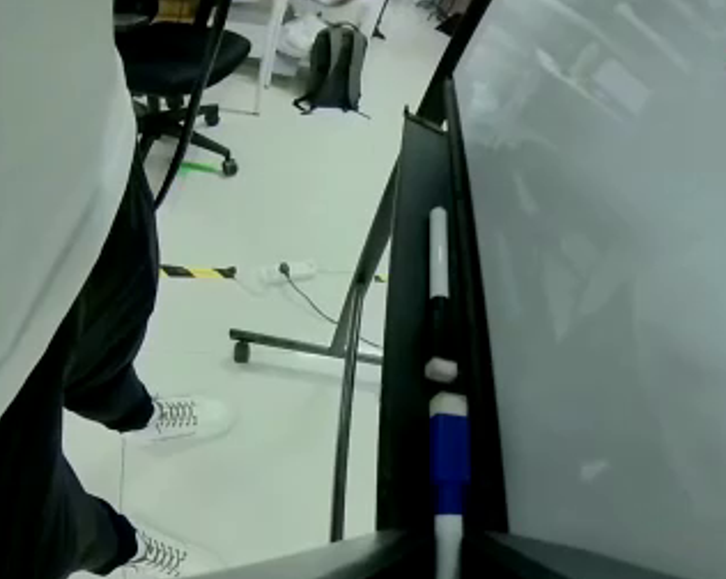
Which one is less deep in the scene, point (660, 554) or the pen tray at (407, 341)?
point (660, 554)

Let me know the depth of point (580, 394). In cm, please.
8.4 centimeters

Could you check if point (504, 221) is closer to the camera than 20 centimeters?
yes

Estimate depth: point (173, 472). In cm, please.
80.0 centimeters

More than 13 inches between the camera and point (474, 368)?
no

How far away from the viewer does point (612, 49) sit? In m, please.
0.107 meters

